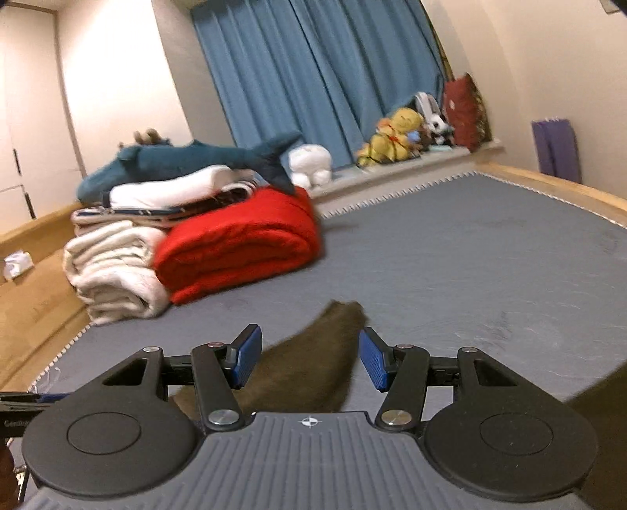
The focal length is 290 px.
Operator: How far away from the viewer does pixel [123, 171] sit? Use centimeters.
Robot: Approximately 107.8 cm.
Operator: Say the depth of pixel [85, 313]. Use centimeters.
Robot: About 112.8 cm.
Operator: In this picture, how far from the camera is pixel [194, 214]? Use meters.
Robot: 1.022 m from the camera.
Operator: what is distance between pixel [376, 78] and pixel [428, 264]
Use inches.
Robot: Around 65.9 in, point to point.
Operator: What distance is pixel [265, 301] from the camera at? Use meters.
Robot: The depth is 0.814 m.
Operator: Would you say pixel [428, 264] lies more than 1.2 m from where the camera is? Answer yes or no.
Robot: no
